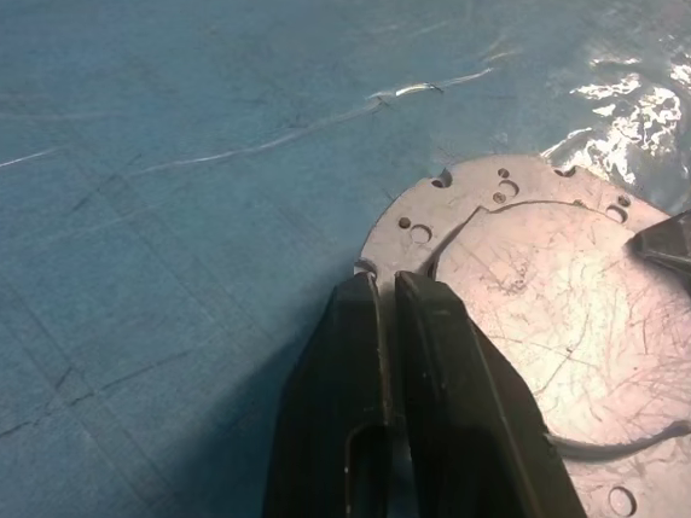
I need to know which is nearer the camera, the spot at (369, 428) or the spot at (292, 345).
the spot at (369, 428)
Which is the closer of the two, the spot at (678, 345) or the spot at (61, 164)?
the spot at (678, 345)
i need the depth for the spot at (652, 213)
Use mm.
135 millimetres
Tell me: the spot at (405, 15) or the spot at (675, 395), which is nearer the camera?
the spot at (675, 395)
